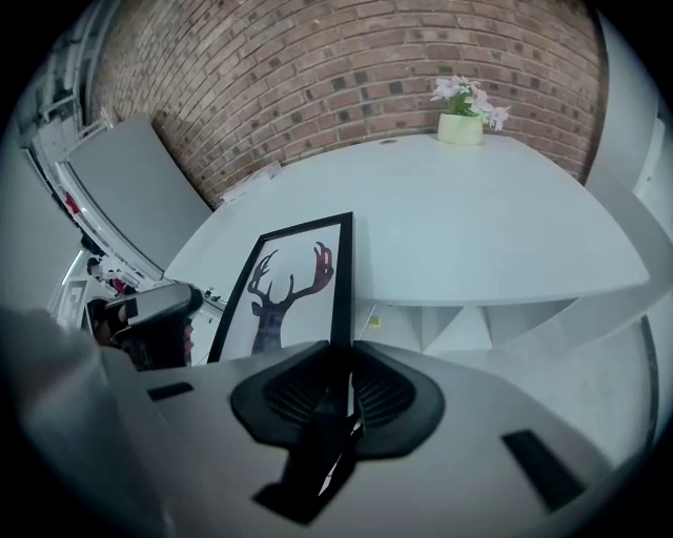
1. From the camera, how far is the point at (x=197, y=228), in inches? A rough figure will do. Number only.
30
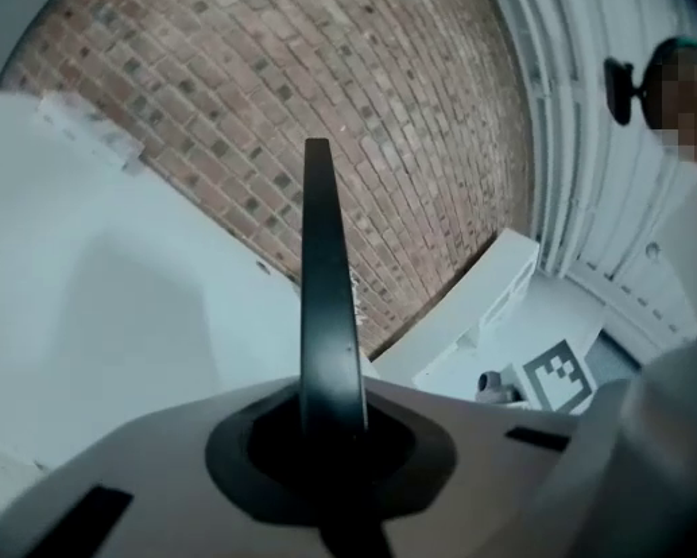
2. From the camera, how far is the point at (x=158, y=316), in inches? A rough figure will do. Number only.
7
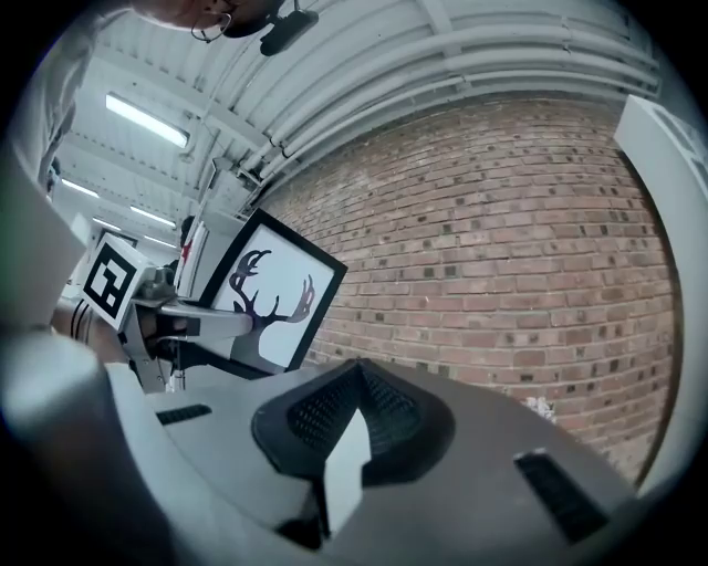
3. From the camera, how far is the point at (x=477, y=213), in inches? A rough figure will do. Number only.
21
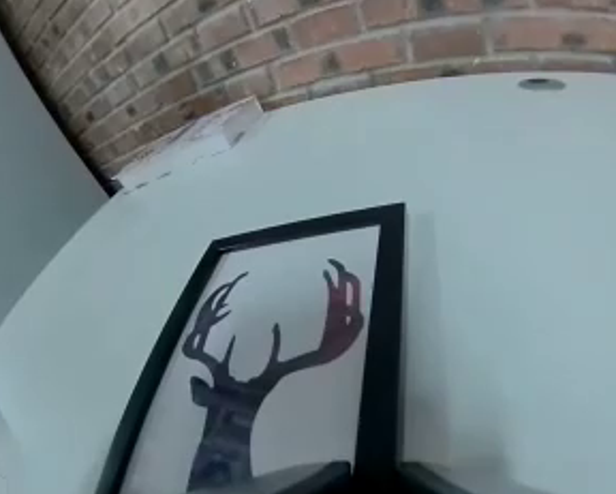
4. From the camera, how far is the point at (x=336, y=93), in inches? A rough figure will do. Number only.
22
